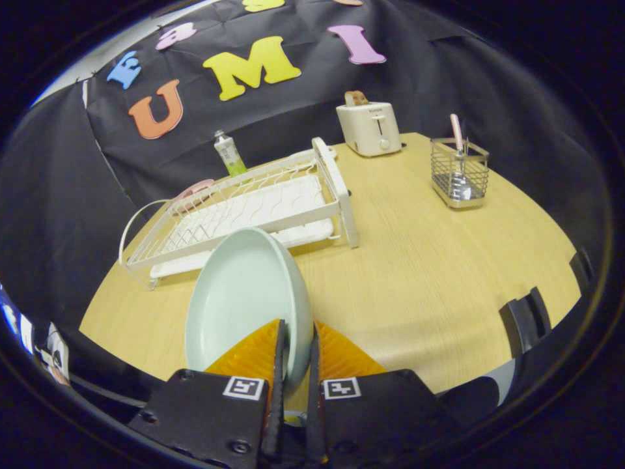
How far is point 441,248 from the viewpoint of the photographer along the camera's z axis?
0.858ft

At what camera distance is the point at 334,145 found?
78.8cm

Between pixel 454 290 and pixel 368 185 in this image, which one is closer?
pixel 454 290

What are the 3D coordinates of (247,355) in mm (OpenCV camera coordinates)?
(-33, 74, 89)

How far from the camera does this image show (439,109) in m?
0.66

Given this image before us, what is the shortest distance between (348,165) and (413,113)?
0.55 metres

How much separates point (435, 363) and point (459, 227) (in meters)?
0.24

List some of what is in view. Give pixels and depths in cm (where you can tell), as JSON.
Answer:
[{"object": "plate", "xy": [242, 299]}, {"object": "table", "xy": [431, 280], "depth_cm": 22.4}]

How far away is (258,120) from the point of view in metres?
0.74

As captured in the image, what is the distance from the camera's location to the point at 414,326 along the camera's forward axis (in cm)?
17.8

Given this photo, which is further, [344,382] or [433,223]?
[433,223]

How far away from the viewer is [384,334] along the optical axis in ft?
0.60

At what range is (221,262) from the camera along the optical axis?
24.4 cm

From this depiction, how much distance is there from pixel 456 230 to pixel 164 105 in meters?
1.19

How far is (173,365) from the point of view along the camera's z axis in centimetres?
18.2

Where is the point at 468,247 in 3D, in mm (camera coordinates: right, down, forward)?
(227, 20, 240)

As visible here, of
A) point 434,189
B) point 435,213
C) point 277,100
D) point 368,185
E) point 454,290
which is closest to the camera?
point 454,290

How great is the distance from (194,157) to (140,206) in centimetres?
49.6
